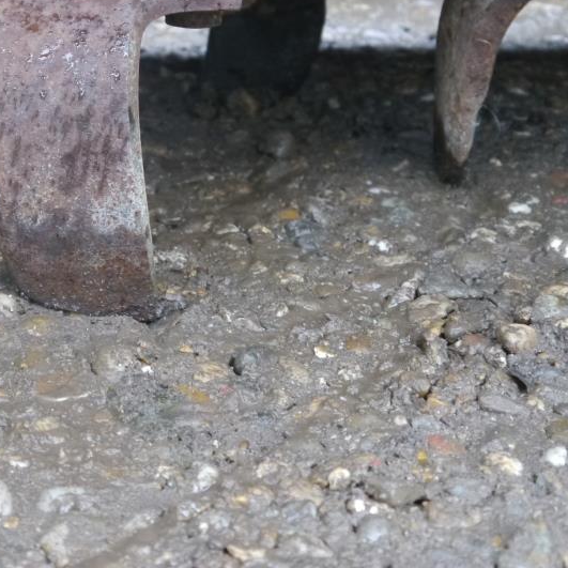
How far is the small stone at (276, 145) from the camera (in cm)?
78.9
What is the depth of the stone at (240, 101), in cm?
76.2
